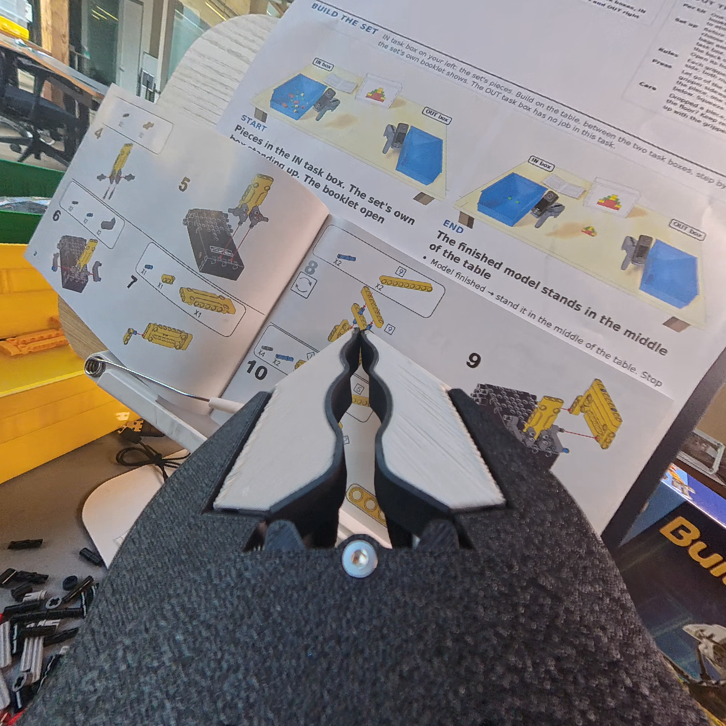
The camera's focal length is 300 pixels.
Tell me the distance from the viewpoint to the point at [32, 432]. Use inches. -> approx. 9.0 in
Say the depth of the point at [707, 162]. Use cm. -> approx. 14.6 cm
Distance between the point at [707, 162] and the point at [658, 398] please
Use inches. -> approx. 4.6 in
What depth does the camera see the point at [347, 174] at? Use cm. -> approx. 16.4 cm
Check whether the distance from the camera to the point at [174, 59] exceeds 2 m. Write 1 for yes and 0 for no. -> 1
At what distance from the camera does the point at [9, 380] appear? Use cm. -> approx. 30.3 cm
